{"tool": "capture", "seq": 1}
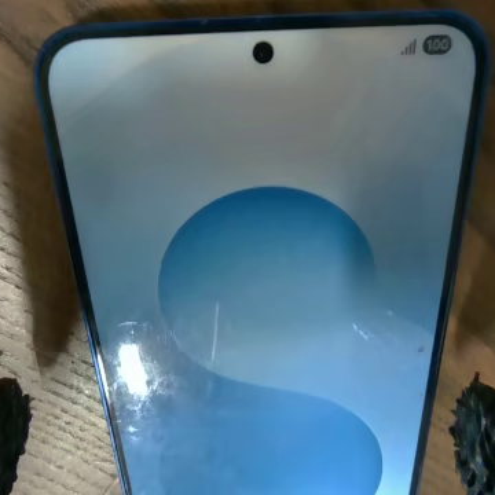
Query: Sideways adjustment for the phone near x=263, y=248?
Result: Around 0.4 centimetres to the right.
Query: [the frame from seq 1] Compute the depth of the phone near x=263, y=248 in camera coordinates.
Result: I'd estimate 8.9 centimetres.
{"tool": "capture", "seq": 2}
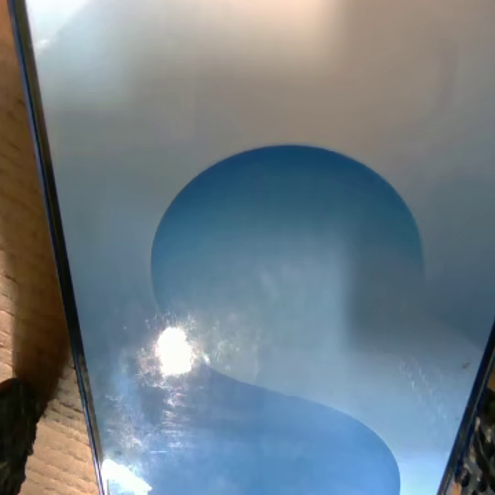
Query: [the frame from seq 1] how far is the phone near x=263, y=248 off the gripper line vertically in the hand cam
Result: A correction of 3.3 centimetres up.
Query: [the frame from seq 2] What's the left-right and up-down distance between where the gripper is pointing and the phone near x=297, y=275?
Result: Jog 1.0 centimetres to the right and 3.6 centimetres up.
